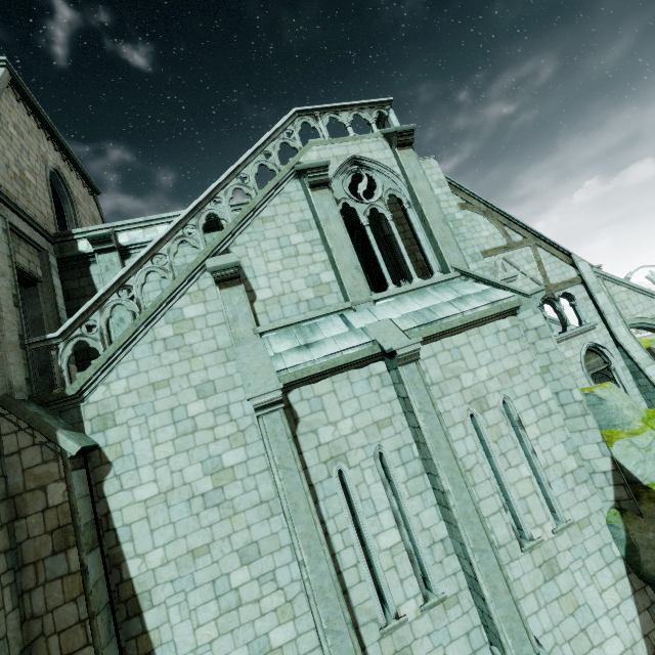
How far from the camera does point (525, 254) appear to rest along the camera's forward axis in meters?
14.8

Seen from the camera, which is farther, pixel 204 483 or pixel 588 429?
pixel 588 429

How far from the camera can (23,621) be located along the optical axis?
5488 millimetres

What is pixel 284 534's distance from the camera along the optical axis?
23.7ft

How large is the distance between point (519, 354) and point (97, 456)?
33.3 feet

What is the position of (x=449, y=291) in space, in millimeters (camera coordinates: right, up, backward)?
(3346, 994, -8961)

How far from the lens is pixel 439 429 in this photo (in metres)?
6.91

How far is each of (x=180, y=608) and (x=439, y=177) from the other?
16.3 meters

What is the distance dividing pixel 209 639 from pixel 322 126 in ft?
43.6

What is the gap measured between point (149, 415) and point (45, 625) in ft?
12.1

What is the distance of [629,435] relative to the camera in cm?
838

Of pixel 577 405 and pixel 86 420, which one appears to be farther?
pixel 577 405

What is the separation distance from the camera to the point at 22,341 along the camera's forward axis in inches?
293

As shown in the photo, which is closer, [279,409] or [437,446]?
[279,409]

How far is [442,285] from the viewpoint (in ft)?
30.4

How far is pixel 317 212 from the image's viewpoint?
9.09 meters

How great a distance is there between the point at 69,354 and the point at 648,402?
20.4m

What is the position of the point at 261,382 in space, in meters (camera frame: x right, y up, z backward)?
(-1.34, -1.12, -6.67)

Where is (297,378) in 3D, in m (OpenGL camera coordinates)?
(-0.64, -1.08, -7.00)

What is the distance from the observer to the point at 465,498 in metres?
6.62

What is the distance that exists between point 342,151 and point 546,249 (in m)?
10.8
